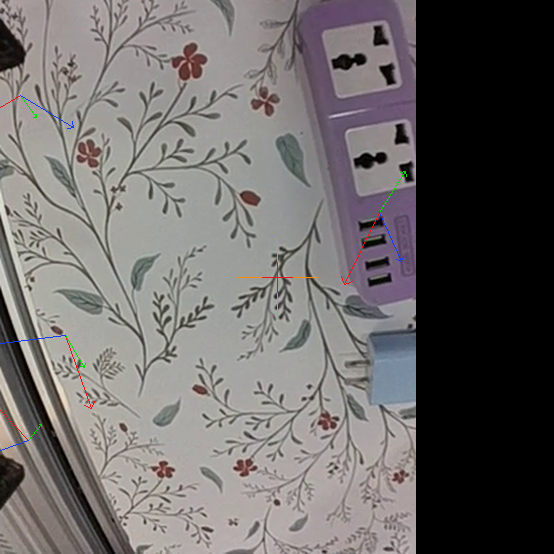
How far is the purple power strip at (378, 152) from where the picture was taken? about 20.6 centimeters
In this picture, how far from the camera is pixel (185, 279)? about 27.4 centimeters
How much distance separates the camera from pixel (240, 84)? about 23.0 centimeters
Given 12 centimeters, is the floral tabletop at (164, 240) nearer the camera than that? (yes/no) no
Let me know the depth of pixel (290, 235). about 25.7 centimeters
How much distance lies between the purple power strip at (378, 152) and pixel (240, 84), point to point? about 8.2 centimeters
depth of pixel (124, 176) about 25.6 centimeters
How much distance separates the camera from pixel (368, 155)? about 20.7 centimeters
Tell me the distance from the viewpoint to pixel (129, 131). about 24.6 centimeters
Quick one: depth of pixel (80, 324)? about 29.5 centimeters
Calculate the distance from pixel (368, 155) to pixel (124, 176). about 13.4 centimeters
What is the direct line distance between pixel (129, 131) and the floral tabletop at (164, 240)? about 6.6 centimeters
